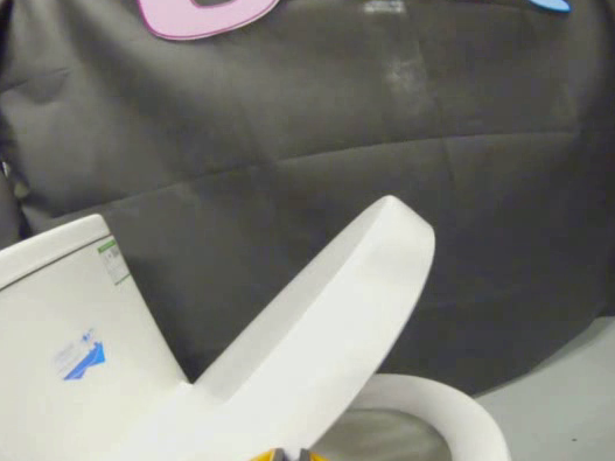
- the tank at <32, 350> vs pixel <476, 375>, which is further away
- Pixel <476, 375>.
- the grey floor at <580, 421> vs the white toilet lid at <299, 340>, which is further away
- The grey floor.
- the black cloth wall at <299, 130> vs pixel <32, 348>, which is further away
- The black cloth wall at <299, 130>.
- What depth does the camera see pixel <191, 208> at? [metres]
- 0.676 metres.
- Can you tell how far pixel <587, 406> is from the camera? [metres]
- 0.576 metres.
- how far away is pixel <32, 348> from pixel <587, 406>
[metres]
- 0.982 metres.
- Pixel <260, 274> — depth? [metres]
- 0.705 metres.
